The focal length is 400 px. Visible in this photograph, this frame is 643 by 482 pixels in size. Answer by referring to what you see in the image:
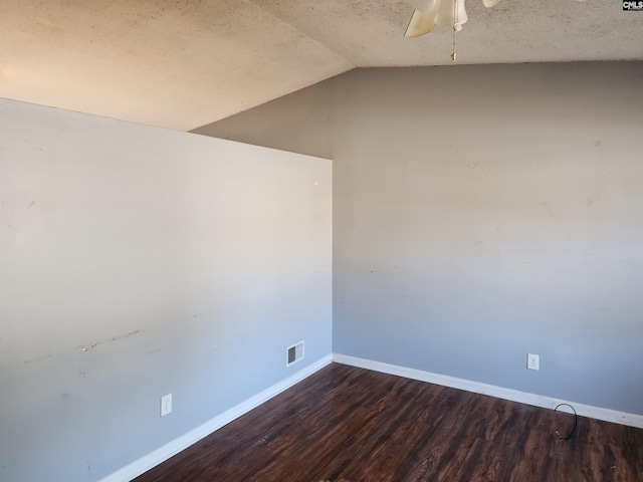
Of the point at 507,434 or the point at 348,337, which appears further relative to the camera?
the point at 348,337

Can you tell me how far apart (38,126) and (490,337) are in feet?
10.8

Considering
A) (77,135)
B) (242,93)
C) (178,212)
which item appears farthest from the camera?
(242,93)

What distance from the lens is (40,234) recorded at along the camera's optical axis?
70.5 inches

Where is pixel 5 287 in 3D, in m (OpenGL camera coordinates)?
(-1.33, -0.20, -1.68)

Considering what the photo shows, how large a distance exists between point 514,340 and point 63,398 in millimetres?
3039

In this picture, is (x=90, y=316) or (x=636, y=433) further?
(x=636, y=433)

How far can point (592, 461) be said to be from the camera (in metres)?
2.43

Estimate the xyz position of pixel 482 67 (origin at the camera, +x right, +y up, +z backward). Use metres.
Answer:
(1.29, 1.38, -3.18)

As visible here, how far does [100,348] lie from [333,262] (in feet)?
7.65

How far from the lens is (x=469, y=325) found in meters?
3.35

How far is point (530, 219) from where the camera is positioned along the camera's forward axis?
121 inches

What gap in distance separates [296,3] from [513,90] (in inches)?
70.1

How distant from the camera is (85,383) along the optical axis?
1.98 meters

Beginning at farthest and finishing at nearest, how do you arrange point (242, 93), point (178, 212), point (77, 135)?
1. point (242, 93)
2. point (178, 212)
3. point (77, 135)

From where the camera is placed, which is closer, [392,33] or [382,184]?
[392,33]

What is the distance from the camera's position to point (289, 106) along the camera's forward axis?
4129mm

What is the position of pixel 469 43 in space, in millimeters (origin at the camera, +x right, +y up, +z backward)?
(1017, 1355, -2740)

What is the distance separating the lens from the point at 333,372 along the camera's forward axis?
3.77 metres

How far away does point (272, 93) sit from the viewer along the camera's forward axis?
4.06 meters

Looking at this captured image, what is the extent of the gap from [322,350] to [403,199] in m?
1.65

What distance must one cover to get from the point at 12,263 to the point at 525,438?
3102 millimetres

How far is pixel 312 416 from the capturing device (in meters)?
2.96
